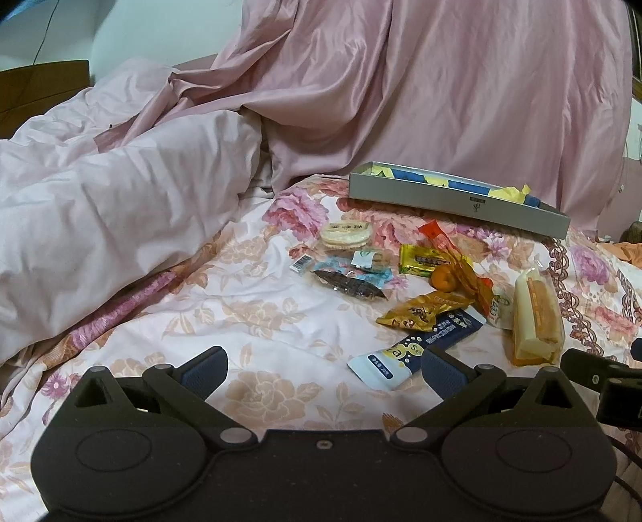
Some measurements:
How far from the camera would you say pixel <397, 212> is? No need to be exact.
Roughly 427 millimeters.

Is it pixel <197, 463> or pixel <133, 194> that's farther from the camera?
Pixel <133, 194>.

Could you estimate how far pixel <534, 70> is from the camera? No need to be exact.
Roughly 449 millimeters.

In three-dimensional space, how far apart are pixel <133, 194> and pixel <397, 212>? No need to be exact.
Roughly 349 millimeters.

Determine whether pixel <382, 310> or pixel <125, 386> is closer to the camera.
Pixel <125, 386>.

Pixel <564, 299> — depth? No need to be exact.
Roughly 337 millimeters.

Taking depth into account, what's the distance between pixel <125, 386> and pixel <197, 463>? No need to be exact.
Roughly 48 millimeters.

